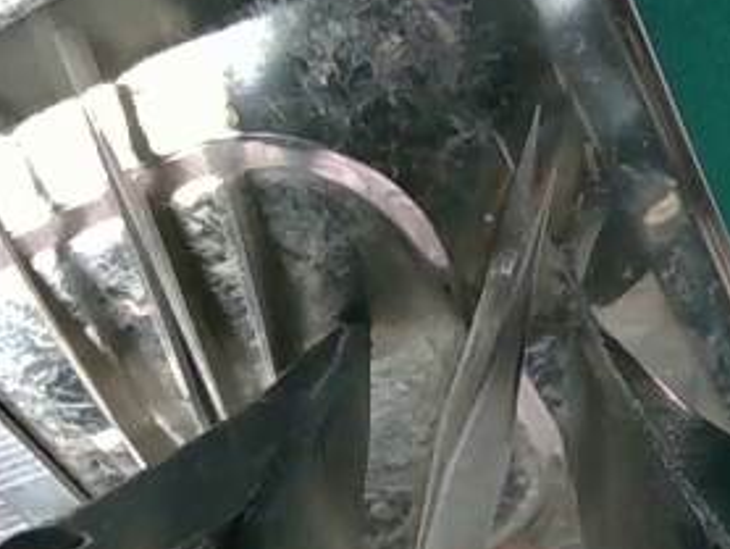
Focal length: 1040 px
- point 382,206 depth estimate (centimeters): 13.8
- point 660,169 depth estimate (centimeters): 13.4
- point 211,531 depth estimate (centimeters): 7.8
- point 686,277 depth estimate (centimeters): 14.3
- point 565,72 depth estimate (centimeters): 12.7
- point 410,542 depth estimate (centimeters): 17.5
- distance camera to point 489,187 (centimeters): 13.6
